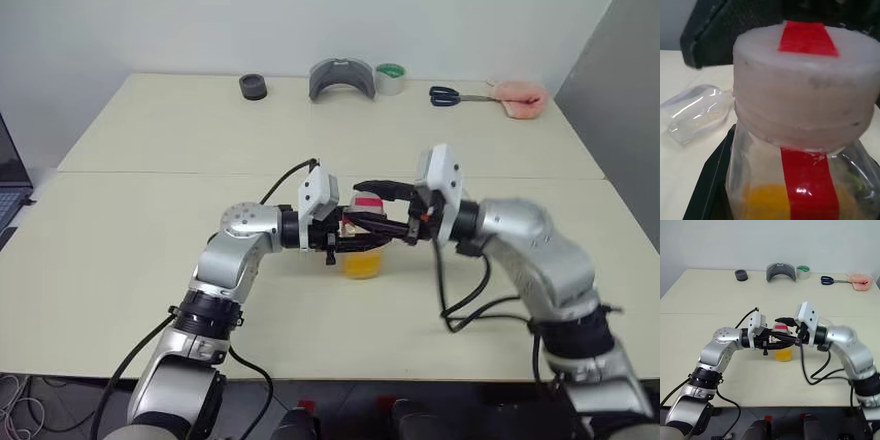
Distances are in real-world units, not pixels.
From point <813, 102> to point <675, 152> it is 24 centimeters.
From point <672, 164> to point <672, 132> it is 6 centimeters.
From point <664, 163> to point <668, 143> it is 4 centimeters.
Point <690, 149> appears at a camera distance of 25 centimeters.
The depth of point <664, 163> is 24 centimeters.
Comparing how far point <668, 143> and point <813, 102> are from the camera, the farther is point <668, 143>.
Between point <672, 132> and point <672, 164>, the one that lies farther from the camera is point <672, 132>.
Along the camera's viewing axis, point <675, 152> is 25 centimeters out.
